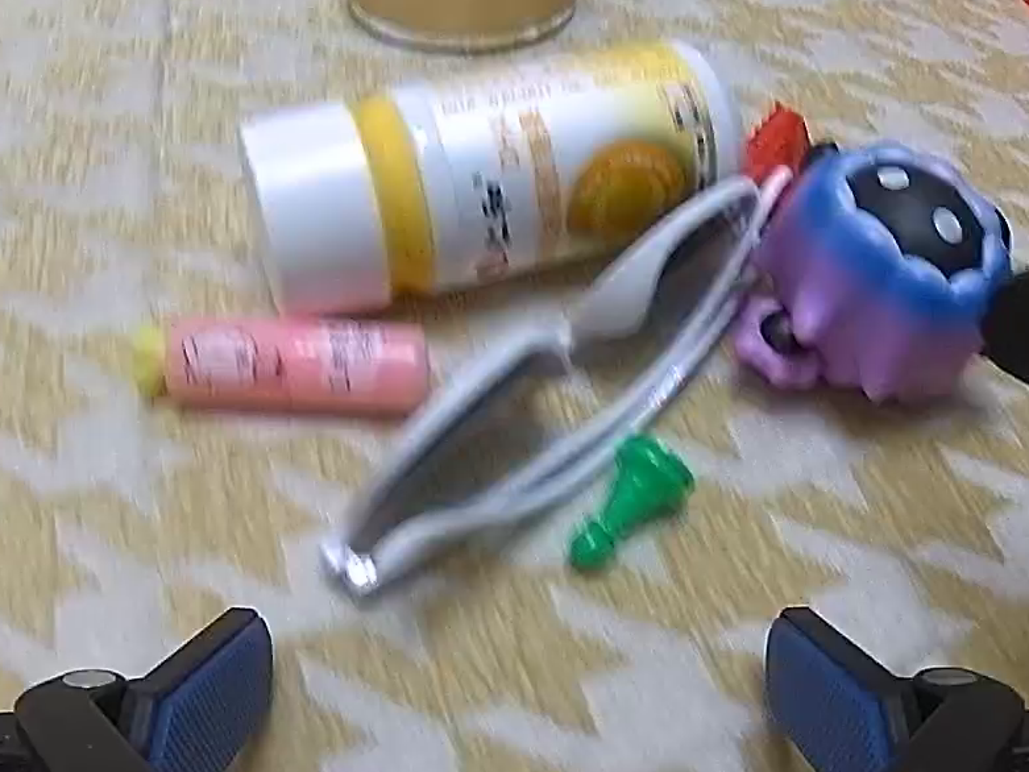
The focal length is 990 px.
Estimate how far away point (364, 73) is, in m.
0.279
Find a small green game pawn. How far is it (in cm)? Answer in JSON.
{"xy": [650, 484], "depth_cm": 18.1}
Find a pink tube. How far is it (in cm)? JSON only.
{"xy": [218, 364], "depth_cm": 18.7}
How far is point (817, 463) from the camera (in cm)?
19.6
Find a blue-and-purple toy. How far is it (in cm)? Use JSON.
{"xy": [884, 257], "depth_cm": 17.5}
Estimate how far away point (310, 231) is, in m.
0.183
